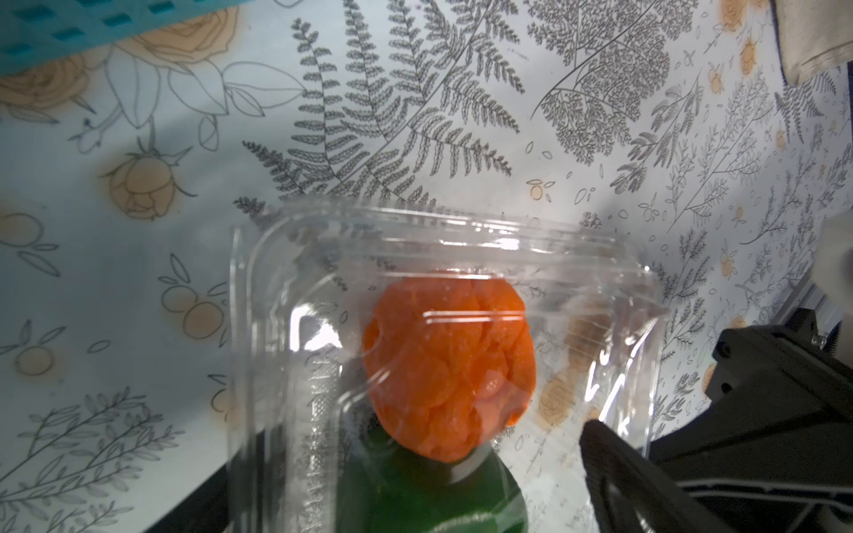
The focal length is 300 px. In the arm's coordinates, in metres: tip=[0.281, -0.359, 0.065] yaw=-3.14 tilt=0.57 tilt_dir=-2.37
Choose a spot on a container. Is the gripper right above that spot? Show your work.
Container: pixel (321, 472)
Where the gripper would land: (427, 429)
Offset right in the picture ≈ -0.030 m
Offset up in the picture ≈ -0.031 m
Picture right, in the arm's axes = (cos(yaw), sin(yaw)) = (cos(-3.14), sin(-3.14)) = (-1.000, -0.002)
Picture up, in the arm's axes = (-sin(yaw), cos(yaw)) = (0.002, -1.000)
Move = offset right * picture right + offset up * picture up = -0.030 * (-1.000, -0.002) + (-0.031) * (0.002, -1.000) = (0.030, 0.031) m
Target = tip + move = (0.281, -0.359) + (0.030, 0.031) = (0.311, -0.328) m
Length of the move = sqrt(0.030^2 + 0.031^2) = 0.043 m
Lined up (within 0.02 m)? 0.043 >= 0.02, so no
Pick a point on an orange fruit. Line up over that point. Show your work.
Orange fruit: pixel (448, 361)
Where the gripper would land: (427, 429)
Offset right in the picture ≈ 0.009 m
Offset up in the picture ≈ 0.019 m
Picture right, in the arm's axes = (cos(yaw), sin(yaw)) = (cos(-3.14), sin(-3.14)) = (-1.000, -0.002)
Picture up, in the arm's axes = (-sin(yaw), cos(yaw)) = (0.002, -1.000)
Move = offset right * picture right + offset up * picture up = 0.009 * (-1.000, -0.002) + 0.019 * (0.002, -1.000) = (-0.009, -0.019) m
Target = tip + move = (0.281, -0.359) + (-0.009, -0.019) = (0.272, -0.378) m
Length of the move = sqrt((-0.009)^2 + (-0.019)^2) = 0.021 m
Lined up before the move (within 0.02 m)? 0.021 >= 0.02, so no
